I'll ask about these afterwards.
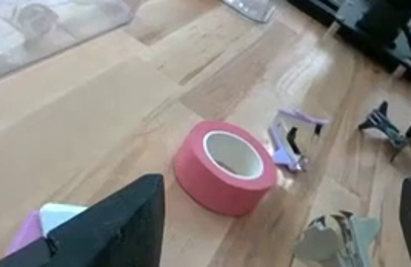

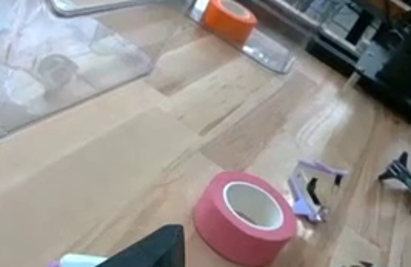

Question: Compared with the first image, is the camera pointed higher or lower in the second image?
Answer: Higher

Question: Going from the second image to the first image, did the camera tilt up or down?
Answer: Down

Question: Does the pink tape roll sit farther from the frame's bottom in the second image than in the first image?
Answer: No

